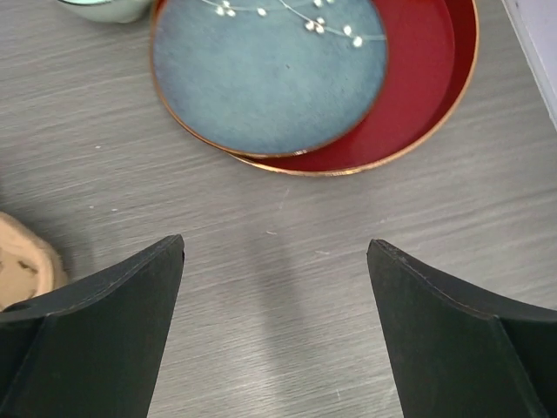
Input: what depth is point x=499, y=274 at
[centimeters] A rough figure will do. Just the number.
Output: 29
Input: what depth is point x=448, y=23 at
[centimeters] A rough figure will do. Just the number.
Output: 33
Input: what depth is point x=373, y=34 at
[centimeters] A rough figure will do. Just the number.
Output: 31
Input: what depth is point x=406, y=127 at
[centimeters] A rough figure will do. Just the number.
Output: 31
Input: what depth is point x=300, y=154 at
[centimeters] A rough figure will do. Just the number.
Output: 29
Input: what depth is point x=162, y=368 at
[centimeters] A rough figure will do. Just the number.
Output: 28
